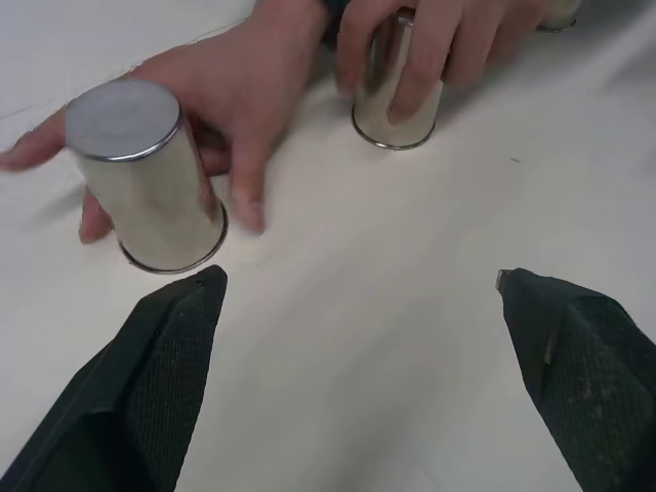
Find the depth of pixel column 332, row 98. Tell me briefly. About 29.2 centimeters.
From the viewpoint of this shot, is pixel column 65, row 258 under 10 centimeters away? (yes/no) No.
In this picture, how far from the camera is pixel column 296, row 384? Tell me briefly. Maybe 19.3 centimeters.
